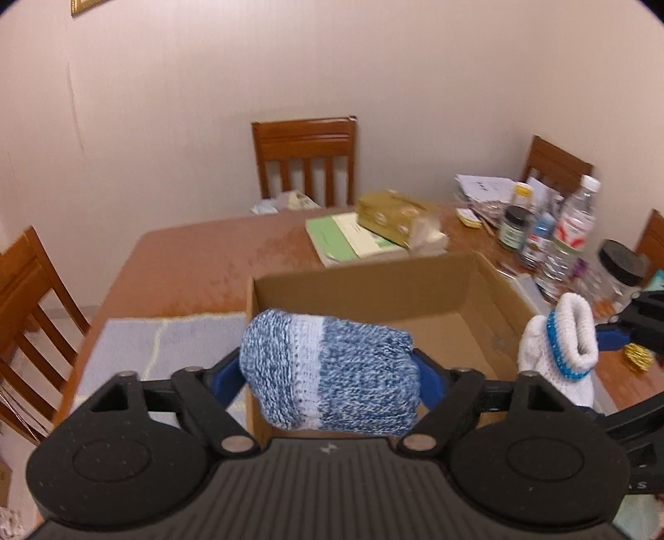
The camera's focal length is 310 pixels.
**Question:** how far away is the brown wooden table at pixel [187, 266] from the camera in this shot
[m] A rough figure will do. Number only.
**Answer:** 0.53

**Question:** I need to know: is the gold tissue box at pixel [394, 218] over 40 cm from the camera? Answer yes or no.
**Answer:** yes

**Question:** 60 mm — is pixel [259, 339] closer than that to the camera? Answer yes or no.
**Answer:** no

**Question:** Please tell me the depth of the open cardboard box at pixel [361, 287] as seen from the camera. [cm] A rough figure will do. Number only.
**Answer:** 36

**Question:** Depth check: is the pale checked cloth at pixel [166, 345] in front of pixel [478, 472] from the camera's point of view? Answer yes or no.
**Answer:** no

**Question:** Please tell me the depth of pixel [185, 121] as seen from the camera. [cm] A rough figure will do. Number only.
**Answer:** 96

